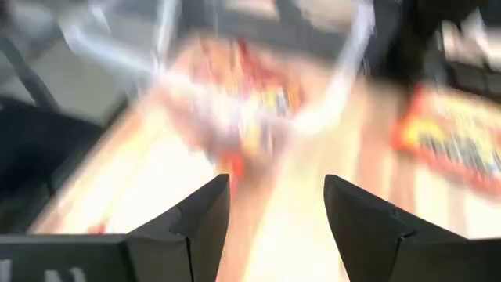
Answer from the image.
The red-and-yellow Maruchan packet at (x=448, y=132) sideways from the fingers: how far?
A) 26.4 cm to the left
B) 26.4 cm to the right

B) 26.4 cm to the right

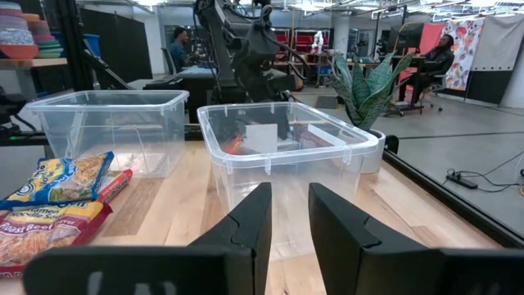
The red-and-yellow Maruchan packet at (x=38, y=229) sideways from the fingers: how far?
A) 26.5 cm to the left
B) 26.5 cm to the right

A) 26.5 cm to the left

